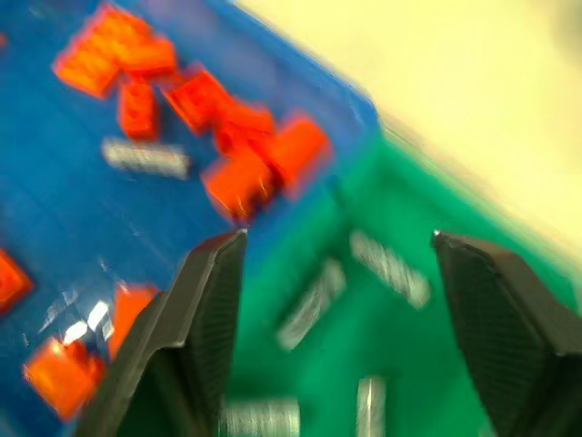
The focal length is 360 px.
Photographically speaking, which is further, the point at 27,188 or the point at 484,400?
the point at 27,188

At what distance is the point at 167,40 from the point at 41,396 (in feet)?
0.705

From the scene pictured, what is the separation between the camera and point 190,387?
2.49 inches

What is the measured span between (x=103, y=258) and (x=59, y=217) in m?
0.039

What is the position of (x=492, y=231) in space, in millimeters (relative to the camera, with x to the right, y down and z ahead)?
(84, 5, 145)

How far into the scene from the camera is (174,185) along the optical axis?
0.209m

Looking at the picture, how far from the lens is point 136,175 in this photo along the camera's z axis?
0.212m

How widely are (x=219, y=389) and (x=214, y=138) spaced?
16.4 centimetres

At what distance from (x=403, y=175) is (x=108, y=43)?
20.5cm

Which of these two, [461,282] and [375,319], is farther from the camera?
[375,319]

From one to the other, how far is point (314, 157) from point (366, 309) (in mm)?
82

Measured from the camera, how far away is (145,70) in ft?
0.741

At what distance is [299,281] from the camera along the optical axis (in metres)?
0.179

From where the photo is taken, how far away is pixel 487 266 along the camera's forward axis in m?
0.073

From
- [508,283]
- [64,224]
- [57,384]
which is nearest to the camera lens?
[508,283]

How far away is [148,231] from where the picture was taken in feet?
0.660

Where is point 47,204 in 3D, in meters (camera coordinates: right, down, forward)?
(-0.140, -0.008, 0.208)

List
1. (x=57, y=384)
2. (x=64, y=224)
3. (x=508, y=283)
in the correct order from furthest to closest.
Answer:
(x=64, y=224) > (x=57, y=384) > (x=508, y=283)

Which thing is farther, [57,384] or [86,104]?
[86,104]

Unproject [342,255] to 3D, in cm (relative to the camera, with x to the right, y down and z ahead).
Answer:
(2.9, 1.9, 18.3)

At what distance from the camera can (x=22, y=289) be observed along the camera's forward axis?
0.186 metres

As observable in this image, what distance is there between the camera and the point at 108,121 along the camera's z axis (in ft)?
0.729

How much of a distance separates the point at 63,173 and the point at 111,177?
31 millimetres
